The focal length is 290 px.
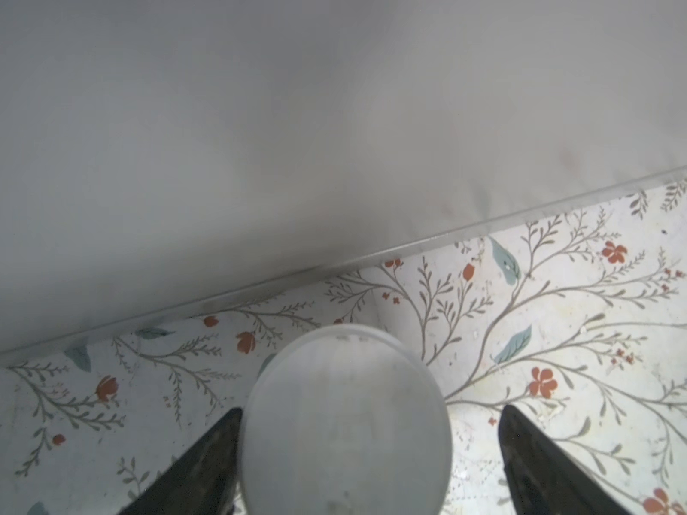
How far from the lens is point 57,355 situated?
181 mm

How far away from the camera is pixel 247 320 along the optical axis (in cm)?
17.6

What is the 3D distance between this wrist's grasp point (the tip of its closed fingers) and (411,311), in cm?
8.3

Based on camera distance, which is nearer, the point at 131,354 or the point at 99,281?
the point at 99,281

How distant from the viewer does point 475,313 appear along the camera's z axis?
0.535 ft

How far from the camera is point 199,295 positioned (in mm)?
152

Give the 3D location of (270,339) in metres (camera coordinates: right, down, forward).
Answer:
(-0.041, 0.044, 0.171)

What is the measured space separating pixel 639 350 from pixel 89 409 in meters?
0.31

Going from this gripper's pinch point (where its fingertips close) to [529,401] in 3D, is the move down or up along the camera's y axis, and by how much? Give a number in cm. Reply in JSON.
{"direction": "down", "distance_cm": 2.2}

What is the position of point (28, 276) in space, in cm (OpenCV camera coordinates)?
(-9.3, 0.5, 9.5)

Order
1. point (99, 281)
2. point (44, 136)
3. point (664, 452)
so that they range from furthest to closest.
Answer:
point (664, 452) > point (99, 281) > point (44, 136)

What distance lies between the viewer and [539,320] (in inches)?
6.23

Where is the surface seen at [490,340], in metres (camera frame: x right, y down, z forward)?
(0.085, 0.044, 0.158)

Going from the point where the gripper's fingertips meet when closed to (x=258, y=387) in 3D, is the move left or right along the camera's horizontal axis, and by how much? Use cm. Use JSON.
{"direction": "left", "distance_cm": 3.4}

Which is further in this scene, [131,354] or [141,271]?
[131,354]

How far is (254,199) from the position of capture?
0.09 m

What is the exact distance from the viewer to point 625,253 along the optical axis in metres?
0.16

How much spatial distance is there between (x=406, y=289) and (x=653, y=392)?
144mm

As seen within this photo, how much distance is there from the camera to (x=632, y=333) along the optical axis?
0.15 metres

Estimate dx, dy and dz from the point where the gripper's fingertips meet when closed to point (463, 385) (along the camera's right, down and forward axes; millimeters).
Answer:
(58, 15, 60)

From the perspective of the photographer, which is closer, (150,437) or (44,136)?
(44,136)

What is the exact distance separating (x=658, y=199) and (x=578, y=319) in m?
0.10

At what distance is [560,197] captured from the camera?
0.15 meters

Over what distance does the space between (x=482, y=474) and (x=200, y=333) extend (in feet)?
0.56

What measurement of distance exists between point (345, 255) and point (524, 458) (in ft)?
0.34

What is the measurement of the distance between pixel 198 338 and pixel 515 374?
18.1 cm

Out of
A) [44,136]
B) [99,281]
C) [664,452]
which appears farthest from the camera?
[664,452]
